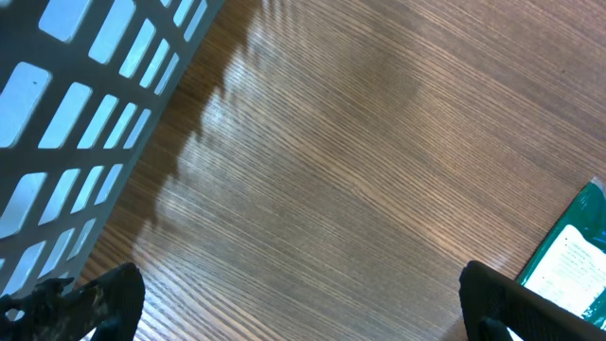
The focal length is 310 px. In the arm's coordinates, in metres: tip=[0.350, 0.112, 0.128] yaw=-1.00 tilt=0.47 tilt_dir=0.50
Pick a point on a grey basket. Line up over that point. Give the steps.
Grey basket: at (85, 85)
Going straight down, the gripper lands at: (296, 218)
Gap right in the image ≈ -0.095 m
Gap up in the image ≈ 0.072 m
Image right, in the arm's axes = (cos(yaw), sin(yaw)) = (cos(-1.00), sin(-1.00)) = (0.540, -0.841)
Image up, in the arm's axes = (-sin(yaw), cos(yaw)) = (0.841, 0.540)
Move = gap right · image right + gap up · image up = -0.095 · (0.540, -0.841) + 0.072 · (0.841, 0.540) = (0.009, 0.119) m
Target = tip + move = (0.350, 0.112) + (0.009, 0.119) = (0.359, 0.231) m
Distance to move = √(0.009² + 0.119²) = 0.119 m
Lined up already (within 0.02 m)? 0.119 ≥ 0.02, so no
